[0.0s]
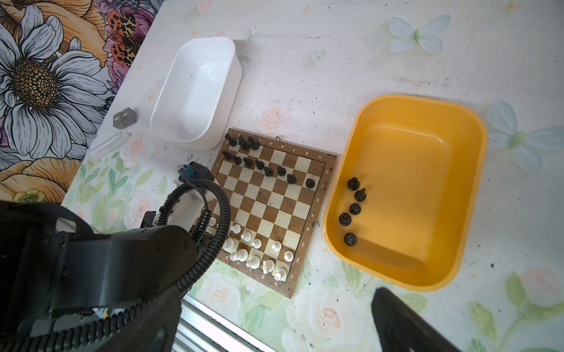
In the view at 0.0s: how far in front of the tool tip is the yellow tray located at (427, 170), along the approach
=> The yellow tray located at (427, 170) is 229 millimeters ahead.
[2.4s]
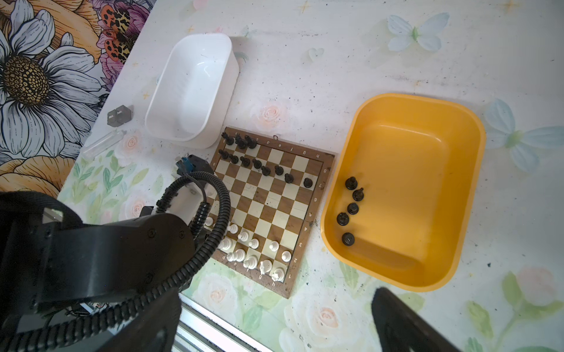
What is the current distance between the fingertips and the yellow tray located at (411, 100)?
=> 325 millimeters.
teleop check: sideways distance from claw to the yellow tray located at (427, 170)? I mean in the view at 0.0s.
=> My estimate is 246 millimeters to the right.
